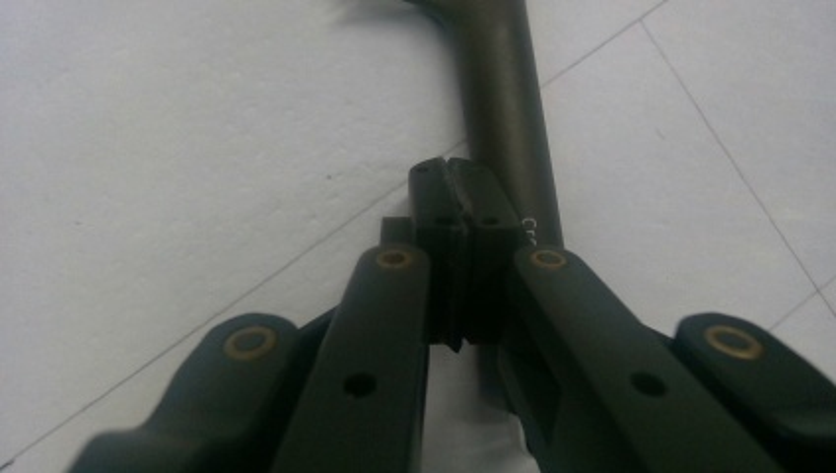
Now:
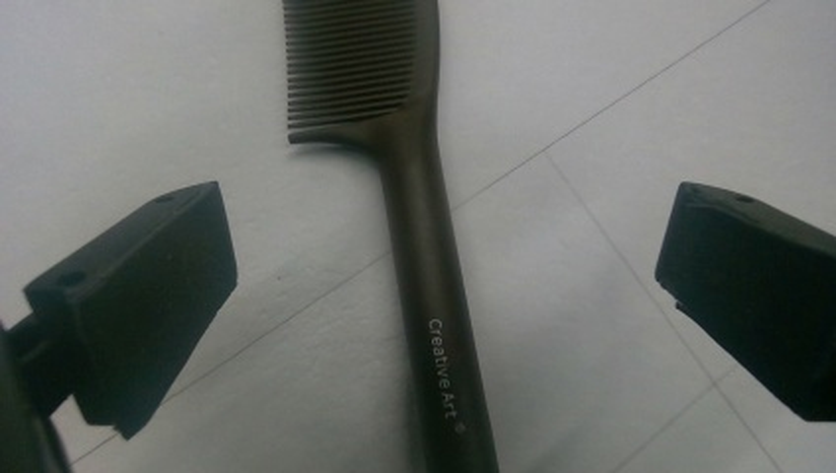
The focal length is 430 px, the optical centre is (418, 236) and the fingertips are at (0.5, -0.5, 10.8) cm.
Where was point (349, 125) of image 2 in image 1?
out of view
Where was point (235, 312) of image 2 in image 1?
[280, 218]
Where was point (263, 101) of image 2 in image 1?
out of view
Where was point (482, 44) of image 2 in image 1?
out of view
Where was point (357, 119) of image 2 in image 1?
out of view
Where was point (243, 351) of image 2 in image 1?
[293, 263]
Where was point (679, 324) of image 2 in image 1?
[784, 226]
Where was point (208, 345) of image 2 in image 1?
[251, 257]
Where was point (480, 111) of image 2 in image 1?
out of view
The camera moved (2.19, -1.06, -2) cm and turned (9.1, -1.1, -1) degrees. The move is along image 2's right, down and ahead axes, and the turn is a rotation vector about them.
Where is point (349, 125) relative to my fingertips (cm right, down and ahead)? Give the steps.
In image 1: out of view, so can't triangulate
Estimated depth ≈ 13.2 cm
Right of the camera = (x - centre x) × depth / focal length = (349 - 418) × 13.2 / 430 = -2.1 cm
Down from the camera = (y - centre y) × depth / focal length = (125 - 236) × 13.2 / 430 = -3.4 cm
Offset = (right, down, depth) - fingertips = (-2.1, -3.4, 13.2) - (0.5, -0.5, 10.8) = (-2.6, -2.9, 2.4) cm
Would the fingertips close on that exact spot? no
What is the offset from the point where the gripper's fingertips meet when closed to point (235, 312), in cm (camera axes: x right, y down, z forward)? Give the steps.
In image 1: (280, 218)
Lens distortion: small
Corrected for the turn = (280, 218) rotated by (-9.1, 1.1, 1) degrees = (288, 284)
Parallax in x = 288 - 235 = 53 px
Pixels from centre = 288 - 418 = -130 px
Depth = (focal length × move right - pixels from centre × move ahead) / parallax = (430 × 2.19 - (-130) × (-2)) / 53 = (941.7 - 260) / 53 = 681.7 / 53 = 12.9 cm
Right of the camera = (x - centre x) × depth / focal length = (235 - 418) × 12.9 / 430 = -5.5 cm
Down from the camera = (y - centre y) × depth / focal length = (312 - 236) × 12.9 / 430 = 2.3 cm
Offset = (right, down, depth) - fingertips = (-5.5, 2.3, 12.9) - (0.5, -0.5, 10.8) = (-6.0, 2.8, 2.1) cm
Would the fingertips close on that exact spot? no
